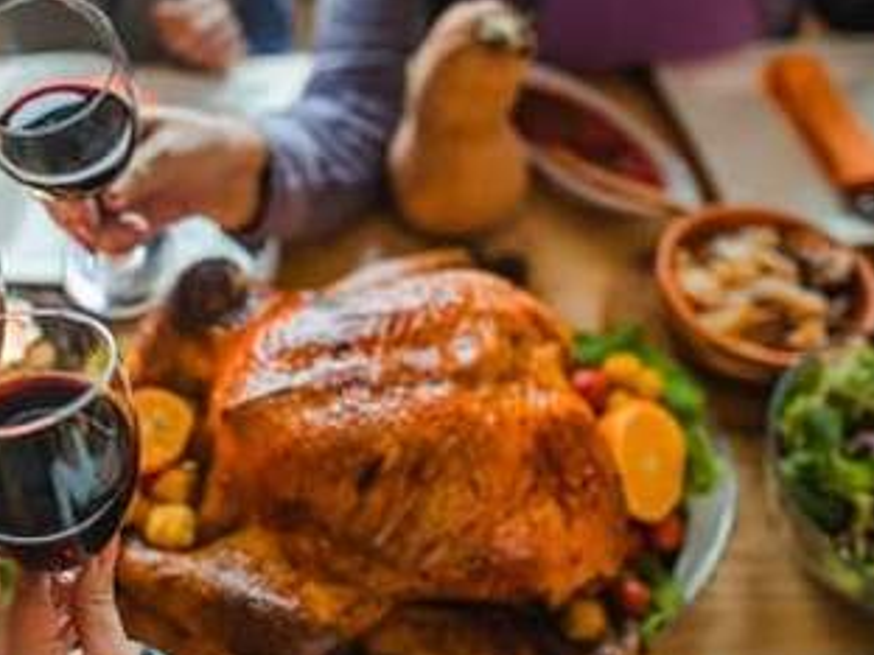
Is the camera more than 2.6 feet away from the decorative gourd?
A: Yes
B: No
A
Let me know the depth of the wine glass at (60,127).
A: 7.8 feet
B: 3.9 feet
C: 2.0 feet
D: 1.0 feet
B
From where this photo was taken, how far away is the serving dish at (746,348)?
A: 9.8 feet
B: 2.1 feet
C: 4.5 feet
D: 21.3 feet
C
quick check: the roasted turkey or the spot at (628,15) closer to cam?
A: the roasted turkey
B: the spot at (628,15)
A
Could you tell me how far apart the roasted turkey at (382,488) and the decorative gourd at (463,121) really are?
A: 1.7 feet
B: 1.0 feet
B
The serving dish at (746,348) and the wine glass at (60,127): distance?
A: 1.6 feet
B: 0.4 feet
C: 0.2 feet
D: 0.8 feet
A
